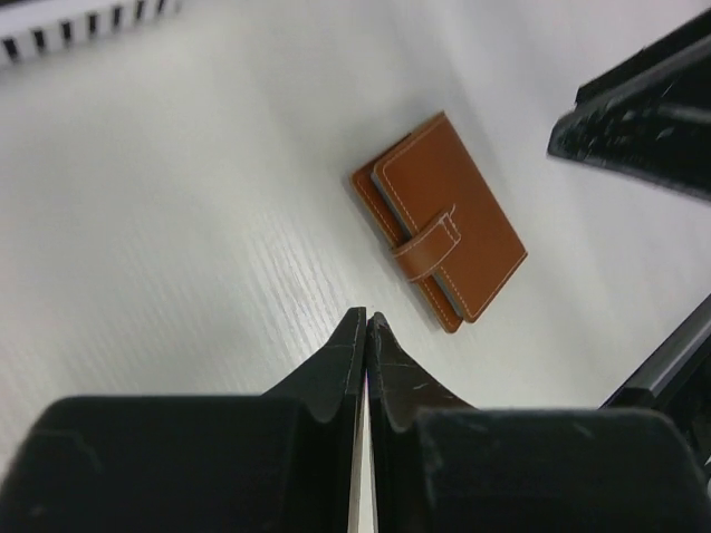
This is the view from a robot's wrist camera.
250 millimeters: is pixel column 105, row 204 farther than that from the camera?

No

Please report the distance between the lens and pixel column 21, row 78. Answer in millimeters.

About 167 millimeters from the camera.

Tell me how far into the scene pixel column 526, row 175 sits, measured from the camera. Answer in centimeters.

I'd say 29.5 centimeters.

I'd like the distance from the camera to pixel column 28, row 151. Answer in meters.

Maybe 0.166 meters.

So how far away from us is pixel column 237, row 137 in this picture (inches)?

Depth: 8.0 inches.

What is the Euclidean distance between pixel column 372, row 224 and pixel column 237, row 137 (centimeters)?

approx 8.0 centimeters

